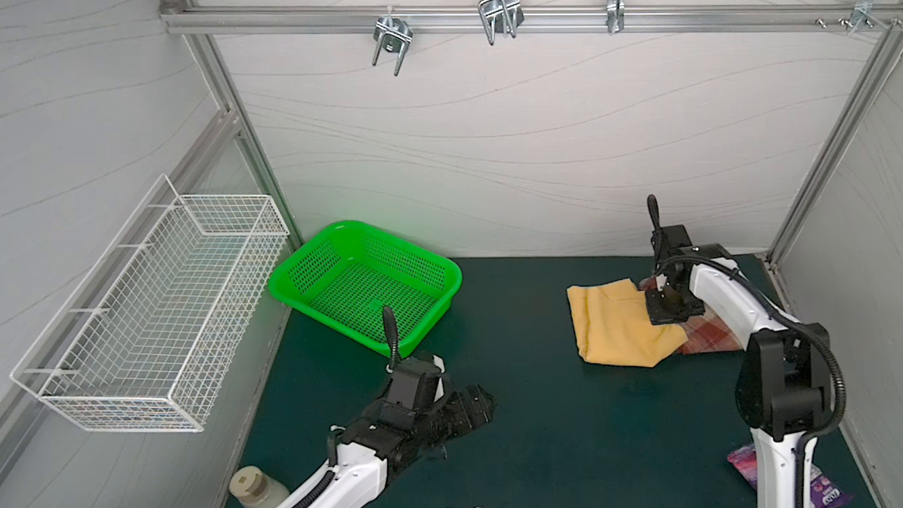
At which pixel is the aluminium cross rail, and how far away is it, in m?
(174, 19), 0.785 m
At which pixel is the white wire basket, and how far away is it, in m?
(134, 342), 0.683 m
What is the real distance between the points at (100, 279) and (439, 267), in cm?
59.5
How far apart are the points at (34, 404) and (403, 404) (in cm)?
39.3
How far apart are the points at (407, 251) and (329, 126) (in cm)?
30.2
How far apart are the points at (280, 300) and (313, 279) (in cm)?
12.8
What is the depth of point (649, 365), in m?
1.04
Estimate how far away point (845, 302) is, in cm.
95.1
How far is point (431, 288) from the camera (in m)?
1.16
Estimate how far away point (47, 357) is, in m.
0.57
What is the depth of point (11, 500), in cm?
57.0
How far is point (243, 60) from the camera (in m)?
0.88
